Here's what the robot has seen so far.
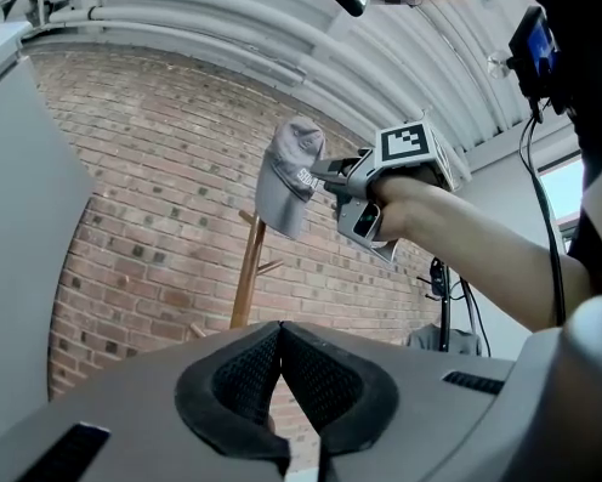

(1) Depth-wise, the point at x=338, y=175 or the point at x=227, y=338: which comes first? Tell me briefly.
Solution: The point at x=227, y=338 is closer.
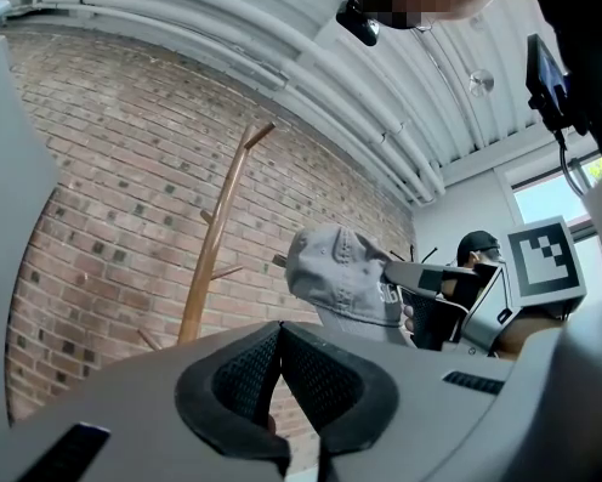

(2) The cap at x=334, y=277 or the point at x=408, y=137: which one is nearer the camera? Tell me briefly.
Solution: The cap at x=334, y=277, it seems.
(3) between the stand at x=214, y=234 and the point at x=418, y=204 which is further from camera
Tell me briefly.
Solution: The point at x=418, y=204, I'd say.
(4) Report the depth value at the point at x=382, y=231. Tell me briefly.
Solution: It's roughly 60.2 inches from the lens.
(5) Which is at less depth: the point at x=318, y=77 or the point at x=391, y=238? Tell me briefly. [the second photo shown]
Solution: Looks like the point at x=318, y=77.
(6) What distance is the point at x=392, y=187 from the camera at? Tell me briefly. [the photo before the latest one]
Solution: 7.5 inches or so.
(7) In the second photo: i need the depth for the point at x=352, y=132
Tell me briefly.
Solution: Depth: 52.4 inches.
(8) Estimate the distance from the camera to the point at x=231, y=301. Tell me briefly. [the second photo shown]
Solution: Roughly 25.3 inches.
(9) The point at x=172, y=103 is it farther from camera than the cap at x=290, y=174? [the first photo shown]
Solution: yep
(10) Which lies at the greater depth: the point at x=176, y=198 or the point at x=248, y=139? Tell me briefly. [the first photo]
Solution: The more distant is the point at x=248, y=139.
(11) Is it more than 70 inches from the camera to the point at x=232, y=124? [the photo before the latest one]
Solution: nope
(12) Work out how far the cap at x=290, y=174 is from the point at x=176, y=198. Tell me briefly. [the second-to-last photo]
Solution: Straight line: 21.1 inches.
